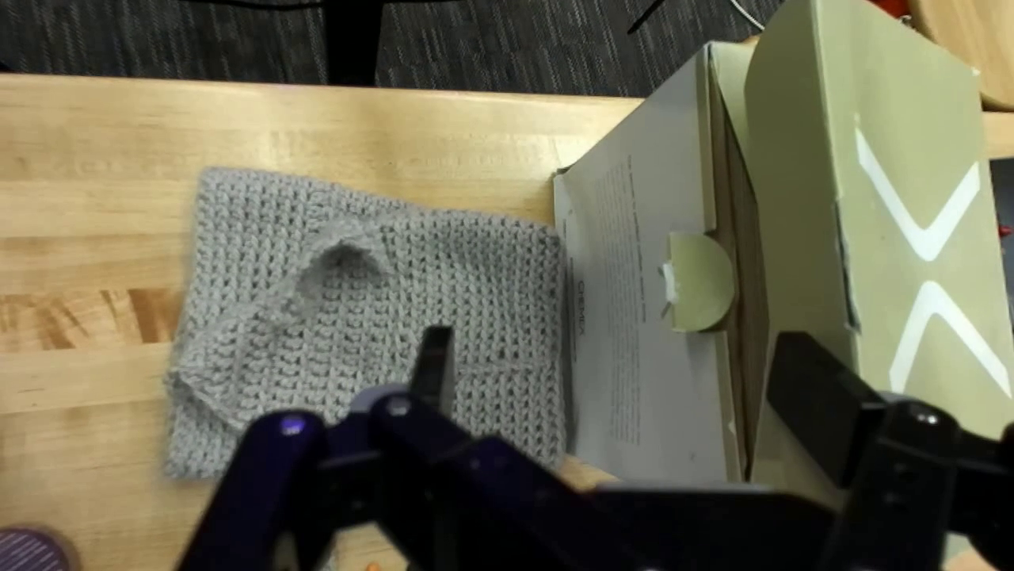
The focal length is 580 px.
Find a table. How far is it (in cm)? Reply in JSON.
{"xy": [119, 128], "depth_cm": 28.1}
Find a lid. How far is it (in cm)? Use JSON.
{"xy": [923, 269], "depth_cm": 16.5}
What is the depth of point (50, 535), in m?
0.26
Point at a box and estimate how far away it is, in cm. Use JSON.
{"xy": [634, 301], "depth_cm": 22.8}
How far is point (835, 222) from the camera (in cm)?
14.1
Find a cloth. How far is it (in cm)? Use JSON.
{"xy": [372, 318], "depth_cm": 28.2}
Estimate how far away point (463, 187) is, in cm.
32.0
